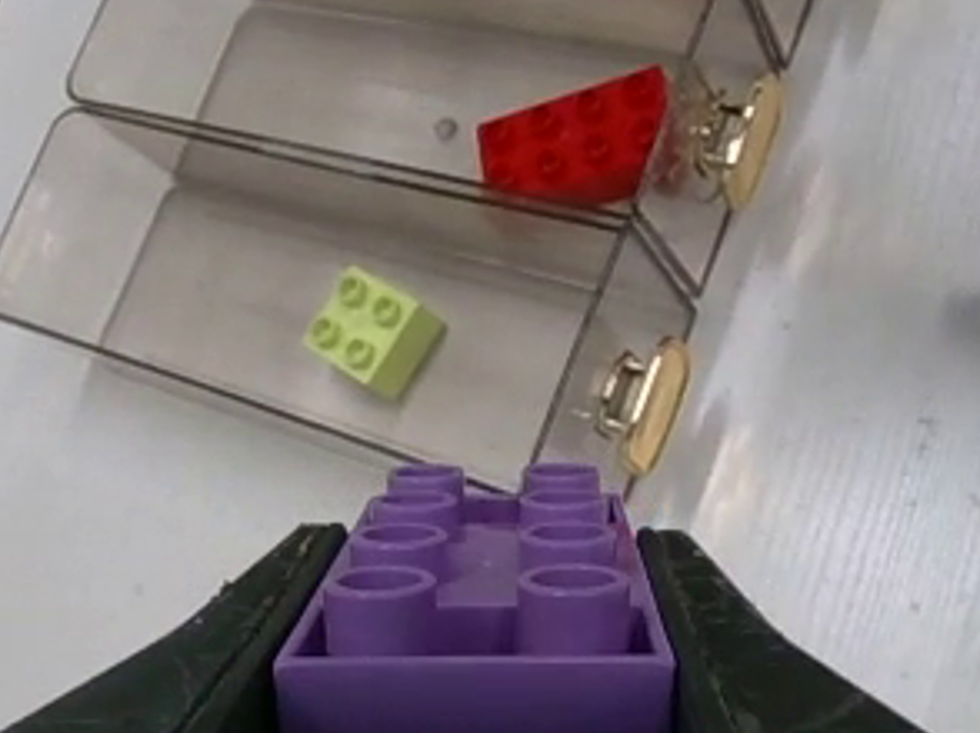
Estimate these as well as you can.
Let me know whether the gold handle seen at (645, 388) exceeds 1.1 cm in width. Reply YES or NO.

YES

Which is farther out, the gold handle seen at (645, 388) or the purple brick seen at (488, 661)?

the gold handle

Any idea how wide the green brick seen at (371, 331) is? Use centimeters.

around 3.7 cm

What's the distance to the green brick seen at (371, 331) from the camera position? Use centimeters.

around 42.0 cm

